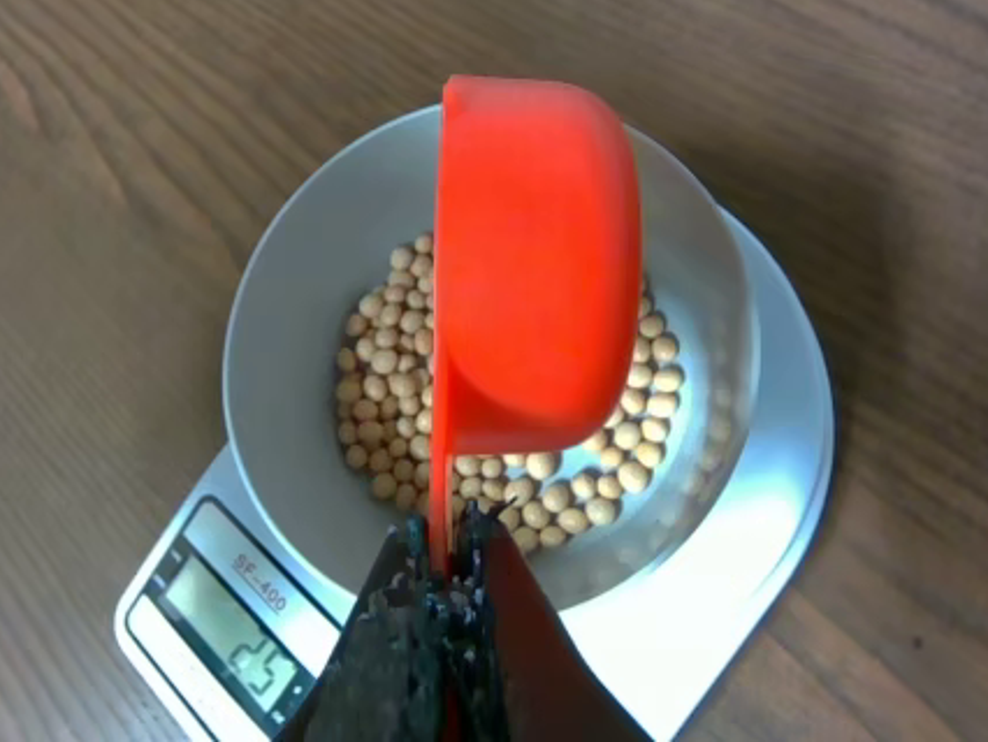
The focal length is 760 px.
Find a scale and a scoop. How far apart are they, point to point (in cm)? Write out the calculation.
Scale: at (230, 615), depth ≈ 23.1 cm
Scoop: at (539, 186), depth ≈ 9.7 cm
Gap across the image ≈ 13.2 cm
Depth gap = 23.1 − 9.7 = 13.4 cm
Distance = √(gap across the image² + depth gap²) = √(13.2² + 13.4²) = 18.8 cm
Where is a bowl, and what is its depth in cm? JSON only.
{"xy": [358, 209], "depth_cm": 19.6}
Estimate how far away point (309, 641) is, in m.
0.220
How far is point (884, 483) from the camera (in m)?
0.203
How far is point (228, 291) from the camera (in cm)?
28.8
